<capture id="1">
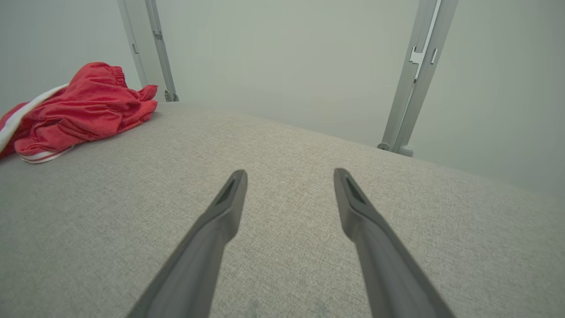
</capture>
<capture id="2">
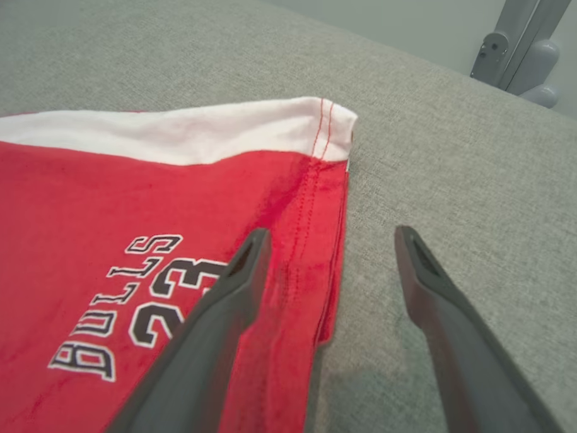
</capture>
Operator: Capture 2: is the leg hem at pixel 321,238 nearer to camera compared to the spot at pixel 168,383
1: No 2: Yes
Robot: 1
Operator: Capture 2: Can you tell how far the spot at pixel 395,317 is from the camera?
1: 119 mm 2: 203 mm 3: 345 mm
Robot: 1
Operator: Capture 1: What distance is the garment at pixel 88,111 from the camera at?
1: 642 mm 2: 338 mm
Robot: 2
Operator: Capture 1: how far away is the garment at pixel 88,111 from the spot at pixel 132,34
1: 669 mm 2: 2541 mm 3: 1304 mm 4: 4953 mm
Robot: 1
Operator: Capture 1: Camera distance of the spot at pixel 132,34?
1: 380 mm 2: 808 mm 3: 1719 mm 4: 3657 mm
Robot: 2
